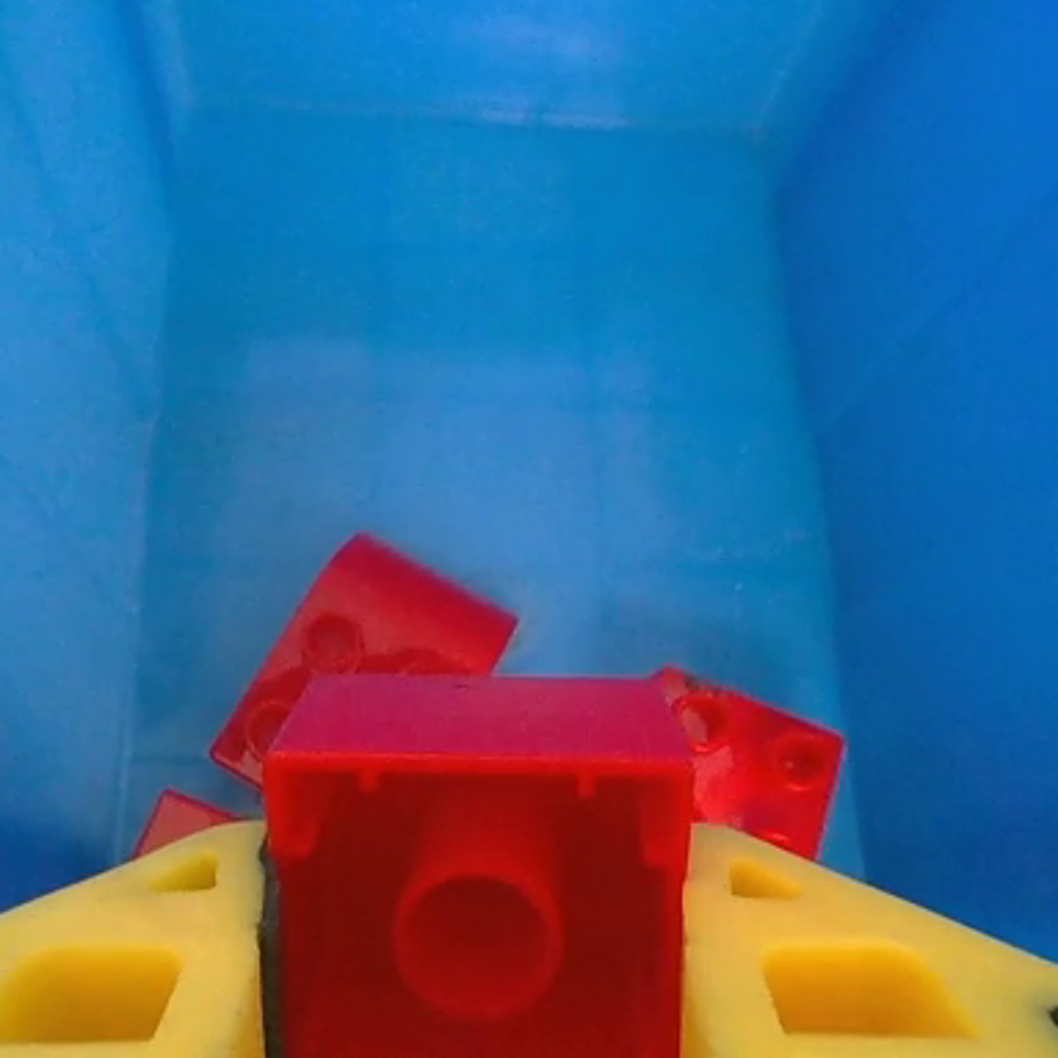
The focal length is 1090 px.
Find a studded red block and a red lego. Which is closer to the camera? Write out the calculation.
Studded red block: pixel (763, 761), depth ≈ 16.7 cm
Red lego: pixel (476, 832), depth ≈ 7.6 cm
Compare the depths: 7.6 < 16.7
Closer to the camera: red lego
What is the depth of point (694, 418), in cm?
21.1
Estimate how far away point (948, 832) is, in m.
0.159
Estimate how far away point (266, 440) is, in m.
0.202
